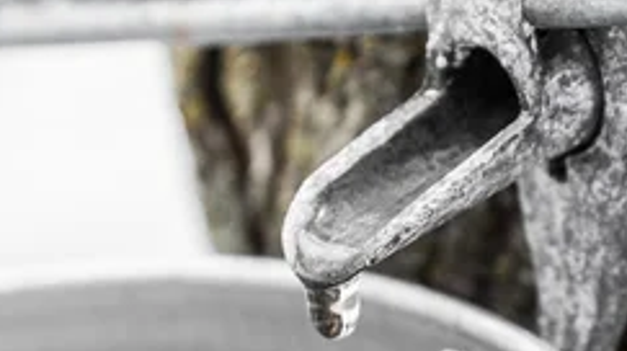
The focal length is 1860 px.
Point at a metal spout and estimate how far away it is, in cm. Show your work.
Location: (432, 166)
Edge pixels: (292, 264), (587, 55)
Size in the image = √((587 - 292)² + (264 - 55)²) = 362 px
True size ≈ 5.6 cm
Depth = focal length · true size / size in the image = 1860 · 5.6 / 362 = 28.8 cm
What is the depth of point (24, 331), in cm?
38.2
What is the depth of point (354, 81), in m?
0.424
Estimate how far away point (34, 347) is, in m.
0.386
